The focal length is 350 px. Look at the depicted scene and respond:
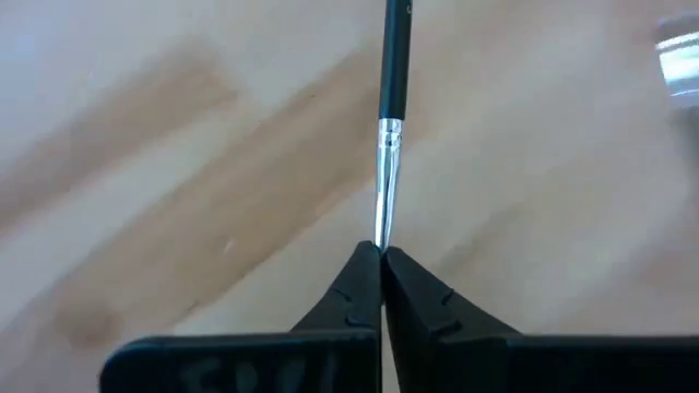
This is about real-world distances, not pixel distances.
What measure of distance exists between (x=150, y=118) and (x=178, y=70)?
21mm

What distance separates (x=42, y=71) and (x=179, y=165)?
60mm

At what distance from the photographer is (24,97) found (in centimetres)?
12.8

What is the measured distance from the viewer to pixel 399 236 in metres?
0.135

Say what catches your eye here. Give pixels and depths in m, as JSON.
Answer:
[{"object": "brush", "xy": [390, 109], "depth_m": 0.104}]

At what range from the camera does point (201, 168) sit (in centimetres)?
13.2

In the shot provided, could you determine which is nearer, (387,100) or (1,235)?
(387,100)

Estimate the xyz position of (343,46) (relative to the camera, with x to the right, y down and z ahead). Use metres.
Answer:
(-0.003, -0.058, 0.134)

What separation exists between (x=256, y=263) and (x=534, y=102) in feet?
0.407

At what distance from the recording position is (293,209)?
13.3 centimetres

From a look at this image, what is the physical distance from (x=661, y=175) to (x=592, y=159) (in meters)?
0.029

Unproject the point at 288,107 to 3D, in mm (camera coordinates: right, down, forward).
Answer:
(-24, -35, 133)

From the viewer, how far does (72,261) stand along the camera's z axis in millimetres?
130

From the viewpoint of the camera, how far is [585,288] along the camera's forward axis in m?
0.139

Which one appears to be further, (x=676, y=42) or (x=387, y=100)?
(x=676, y=42)

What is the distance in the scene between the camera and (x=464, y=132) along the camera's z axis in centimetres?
13.6

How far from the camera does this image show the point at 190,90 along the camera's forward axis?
13.1 cm
